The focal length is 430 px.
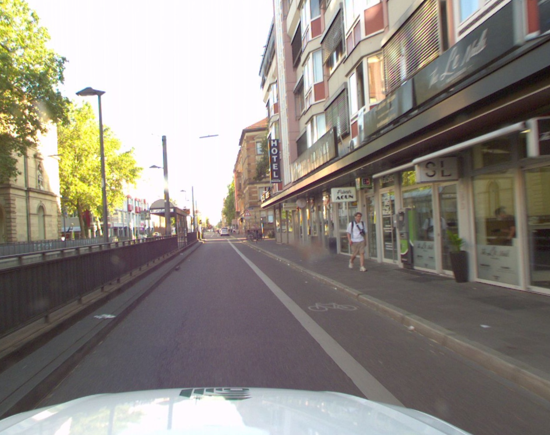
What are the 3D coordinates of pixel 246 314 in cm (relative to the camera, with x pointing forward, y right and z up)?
(751, -55, -169)

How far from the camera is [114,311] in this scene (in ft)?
22.7

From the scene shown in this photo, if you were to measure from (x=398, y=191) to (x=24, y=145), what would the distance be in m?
33.1

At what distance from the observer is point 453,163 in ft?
32.5

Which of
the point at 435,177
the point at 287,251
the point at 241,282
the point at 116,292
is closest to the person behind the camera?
the point at 116,292

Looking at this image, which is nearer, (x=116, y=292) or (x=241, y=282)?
(x=116, y=292)

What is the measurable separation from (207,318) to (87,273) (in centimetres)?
231

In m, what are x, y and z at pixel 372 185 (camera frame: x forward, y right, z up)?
(14.77, 3.05, 1.01)

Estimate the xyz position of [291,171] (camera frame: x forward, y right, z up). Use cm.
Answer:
(2384, 70, 249)

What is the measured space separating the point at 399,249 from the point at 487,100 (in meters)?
6.34

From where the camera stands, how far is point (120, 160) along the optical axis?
56.0 metres

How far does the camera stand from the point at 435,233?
11.3 m

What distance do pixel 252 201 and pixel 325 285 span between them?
190 ft

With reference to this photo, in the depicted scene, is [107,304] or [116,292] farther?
[116,292]

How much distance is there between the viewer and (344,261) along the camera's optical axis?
52.6 ft

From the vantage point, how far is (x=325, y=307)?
26.8 ft

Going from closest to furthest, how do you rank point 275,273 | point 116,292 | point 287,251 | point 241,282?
point 116,292 < point 241,282 < point 275,273 < point 287,251

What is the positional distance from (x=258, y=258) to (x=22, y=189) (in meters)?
29.5

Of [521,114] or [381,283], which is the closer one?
[521,114]

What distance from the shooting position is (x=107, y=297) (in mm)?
7915

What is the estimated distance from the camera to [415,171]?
9826 millimetres

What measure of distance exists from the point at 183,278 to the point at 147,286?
311 cm

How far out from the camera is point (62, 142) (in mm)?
53794
